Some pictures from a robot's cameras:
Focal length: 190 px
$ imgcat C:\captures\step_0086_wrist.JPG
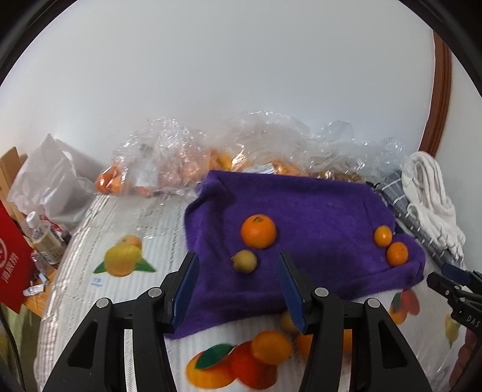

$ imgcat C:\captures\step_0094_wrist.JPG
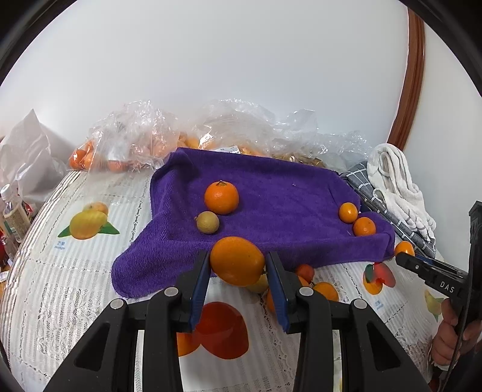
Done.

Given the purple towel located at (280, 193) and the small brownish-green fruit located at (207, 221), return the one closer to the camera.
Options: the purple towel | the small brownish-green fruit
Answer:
the small brownish-green fruit
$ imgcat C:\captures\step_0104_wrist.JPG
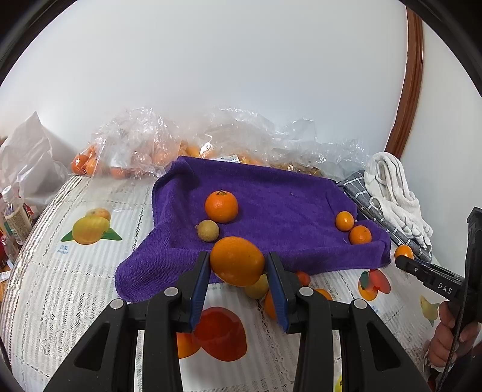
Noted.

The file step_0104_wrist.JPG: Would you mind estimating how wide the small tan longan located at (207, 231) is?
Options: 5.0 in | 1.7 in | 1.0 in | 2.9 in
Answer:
1.0 in
